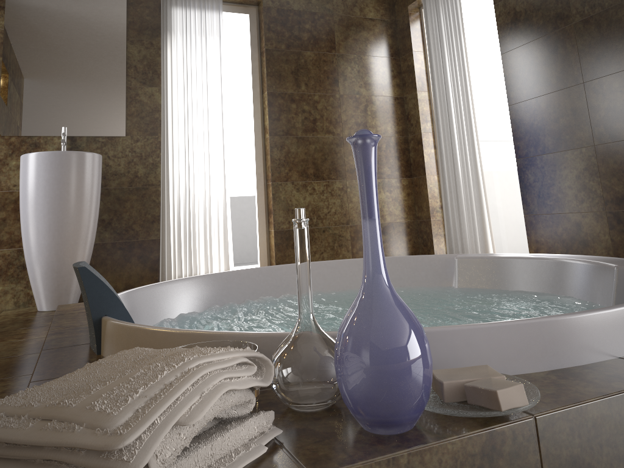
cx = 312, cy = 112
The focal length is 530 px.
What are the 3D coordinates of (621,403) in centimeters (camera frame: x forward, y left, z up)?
(79, -46, -43)

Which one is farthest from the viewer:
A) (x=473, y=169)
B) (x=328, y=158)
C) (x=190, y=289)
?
(x=328, y=158)

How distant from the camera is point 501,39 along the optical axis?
3.57 m

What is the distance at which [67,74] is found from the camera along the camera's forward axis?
11.8 feet

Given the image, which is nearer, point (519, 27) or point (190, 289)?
point (190, 289)

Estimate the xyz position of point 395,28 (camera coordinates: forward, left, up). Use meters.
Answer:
(4.77, -0.75, 0.77)

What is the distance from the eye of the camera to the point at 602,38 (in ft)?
9.41

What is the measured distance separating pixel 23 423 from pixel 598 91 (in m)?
3.03

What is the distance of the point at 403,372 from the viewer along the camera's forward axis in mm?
675

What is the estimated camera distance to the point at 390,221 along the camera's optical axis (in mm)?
4331

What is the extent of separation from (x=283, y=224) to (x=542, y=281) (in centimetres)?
222

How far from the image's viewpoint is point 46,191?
119 inches

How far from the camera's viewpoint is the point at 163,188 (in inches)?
143

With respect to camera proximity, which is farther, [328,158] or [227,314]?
[328,158]

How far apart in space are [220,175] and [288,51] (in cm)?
116

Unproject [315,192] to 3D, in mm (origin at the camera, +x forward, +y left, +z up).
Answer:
(4129, -31, -627)

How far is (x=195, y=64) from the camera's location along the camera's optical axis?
155 inches

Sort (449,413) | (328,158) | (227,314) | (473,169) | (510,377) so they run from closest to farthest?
(449,413)
(510,377)
(227,314)
(473,169)
(328,158)

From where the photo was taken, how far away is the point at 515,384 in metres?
0.72

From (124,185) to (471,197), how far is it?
242cm

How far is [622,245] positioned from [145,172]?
116 inches

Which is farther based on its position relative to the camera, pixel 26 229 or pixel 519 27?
pixel 519 27

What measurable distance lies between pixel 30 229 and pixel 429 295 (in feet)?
7.41
